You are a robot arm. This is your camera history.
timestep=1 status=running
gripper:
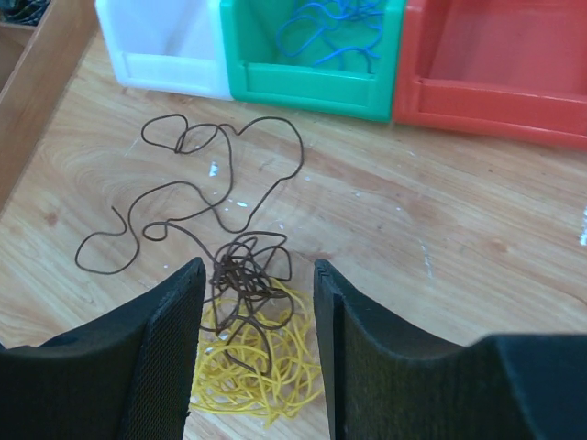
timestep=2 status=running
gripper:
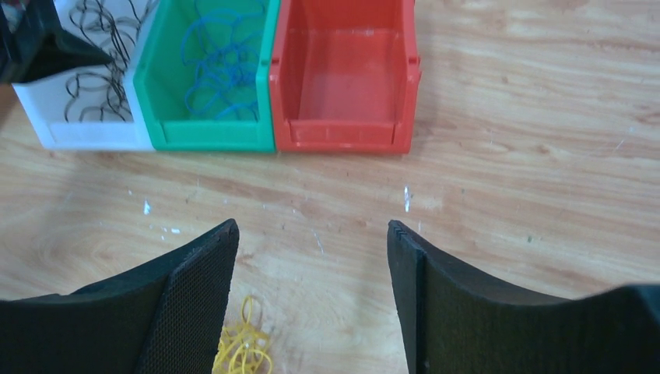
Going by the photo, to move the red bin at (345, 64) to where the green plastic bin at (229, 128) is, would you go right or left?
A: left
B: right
A

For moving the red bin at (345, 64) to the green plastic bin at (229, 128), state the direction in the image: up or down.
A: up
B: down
B

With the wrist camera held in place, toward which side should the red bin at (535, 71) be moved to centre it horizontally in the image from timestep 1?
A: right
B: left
B

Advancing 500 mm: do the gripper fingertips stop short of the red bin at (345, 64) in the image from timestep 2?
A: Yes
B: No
B

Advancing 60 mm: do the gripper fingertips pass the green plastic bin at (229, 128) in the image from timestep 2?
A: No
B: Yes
A

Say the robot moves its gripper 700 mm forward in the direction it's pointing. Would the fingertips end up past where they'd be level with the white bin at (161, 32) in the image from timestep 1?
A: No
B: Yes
B

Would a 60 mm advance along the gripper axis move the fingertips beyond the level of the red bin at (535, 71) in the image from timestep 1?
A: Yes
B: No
B

